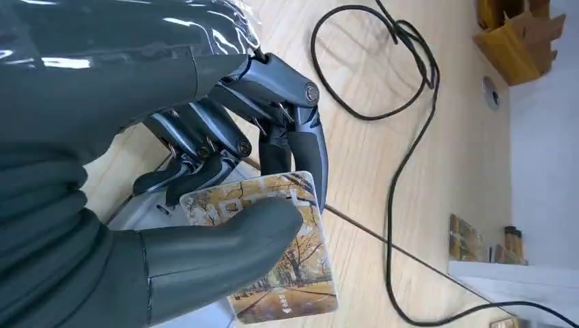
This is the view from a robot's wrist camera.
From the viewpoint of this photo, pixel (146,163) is 16 cm away.
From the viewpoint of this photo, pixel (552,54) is 54 cm away.
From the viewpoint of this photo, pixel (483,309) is 37 cm away.
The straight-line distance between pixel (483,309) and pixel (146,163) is 43 cm.
